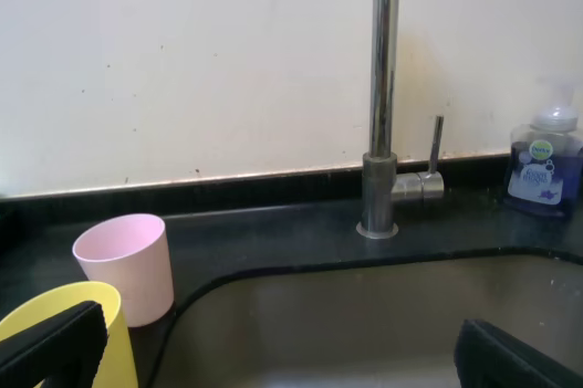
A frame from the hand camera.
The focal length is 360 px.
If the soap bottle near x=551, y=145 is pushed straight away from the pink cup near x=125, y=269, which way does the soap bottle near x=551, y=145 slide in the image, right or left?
right
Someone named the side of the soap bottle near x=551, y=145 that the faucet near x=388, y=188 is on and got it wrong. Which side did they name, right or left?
right
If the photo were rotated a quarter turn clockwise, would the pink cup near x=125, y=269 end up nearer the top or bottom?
top
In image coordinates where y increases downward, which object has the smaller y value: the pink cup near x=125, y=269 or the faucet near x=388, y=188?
the faucet
